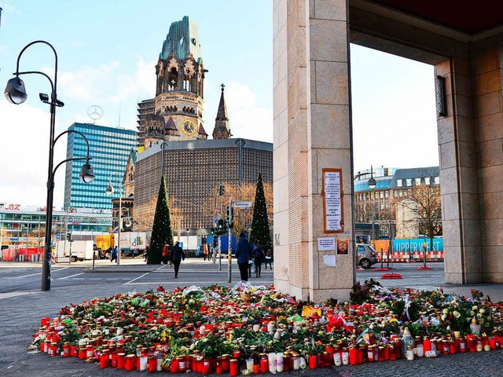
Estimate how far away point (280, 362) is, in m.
5.152
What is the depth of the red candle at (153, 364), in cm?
534.8
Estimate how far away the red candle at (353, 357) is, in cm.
544.1
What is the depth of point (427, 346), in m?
5.688
